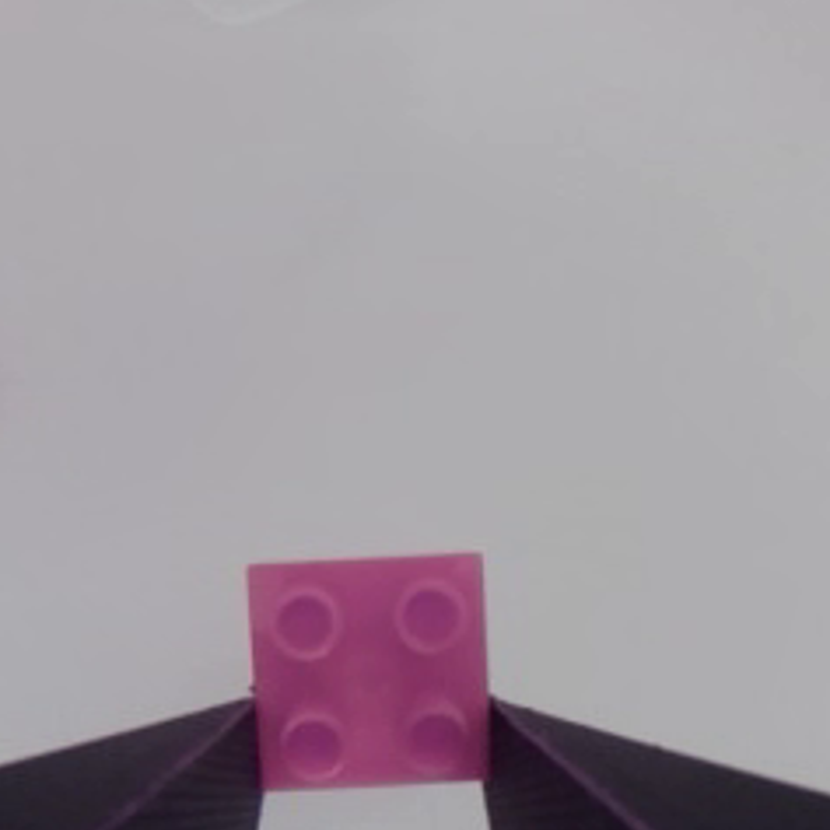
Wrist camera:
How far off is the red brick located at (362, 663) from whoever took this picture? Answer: The red brick located at (362, 663) sits about 9.7 centimetres away.
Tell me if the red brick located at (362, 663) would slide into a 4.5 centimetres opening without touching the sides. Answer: Yes.
